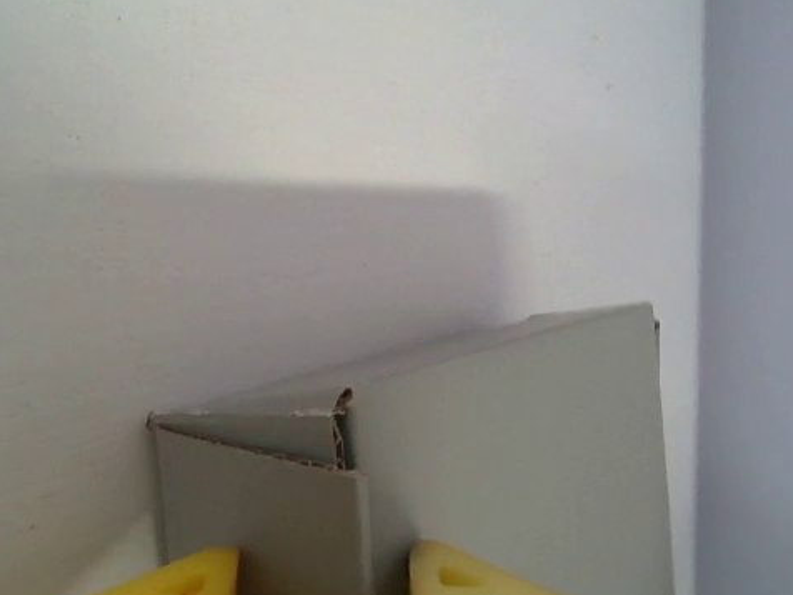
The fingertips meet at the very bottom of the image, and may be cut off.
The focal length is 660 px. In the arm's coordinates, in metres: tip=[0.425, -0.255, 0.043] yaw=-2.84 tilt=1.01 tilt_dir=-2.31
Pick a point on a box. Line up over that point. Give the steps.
Box: at (517, 474)
Where the gripper would land: (180, 541)
Error right in the picture ≈ 0.043 m
Error up in the picture ≈ 0.009 m
Picture right, in the arm's axes = (cos(yaw), sin(yaw)) = (cos(-2.84), sin(-2.84)) = (-0.955, -0.297)
Picture up, in the arm's axes = (-sin(yaw), cos(yaw)) = (0.297, -0.955)
Move = error right · picture right + error up · picture up = 0.043 · (-0.955, -0.297) + 0.009 · (0.297, -0.955) = (-0.038, -0.021) m
New position = tip + move = (0.425, -0.255) + (-0.038, -0.021) = (0.387, -0.276) m
Length of the move = √((-0.038)² + (-0.021)²) = 0.043 m
Lined up to begin with (within 0.02 m)? 0.043 ≥ 0.02, so no
